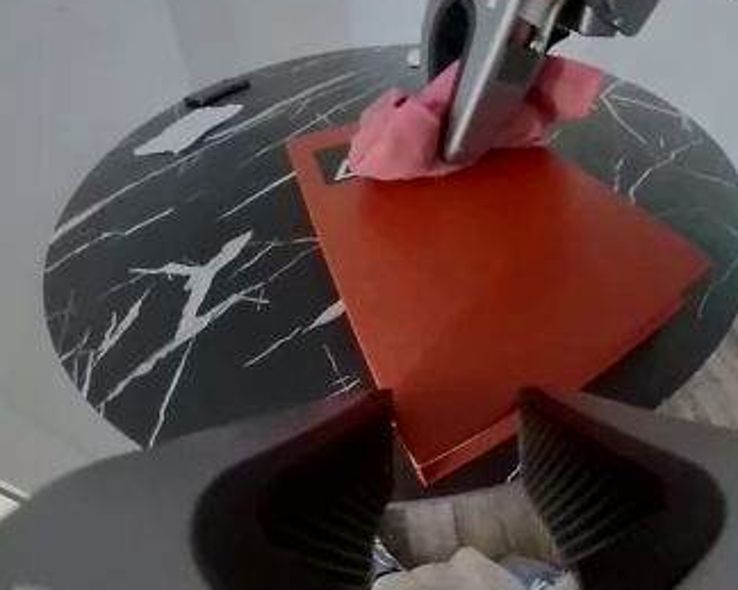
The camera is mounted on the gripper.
Who's closer to the camera, the book @ (499, 281) or the point at (481, 527)?
=> The book @ (499, 281).
Camera distance of the point at (522, 89) in cm?
=> 13.7 cm.
Please give distance of the point at (481, 527) from the book @ (499, 281). In cm, please.
=> 77.2 cm.
Which one is farther, camera-wise: the point at (456, 181) or the point at (693, 354)?
=> The point at (456, 181).
Distance from camera: which is greater, the point at (361, 55) or the point at (613, 10)?
=> The point at (361, 55).
I'd like the distance from the camera to the point at (420, 443). In cm, please.
=> 11.5 cm.
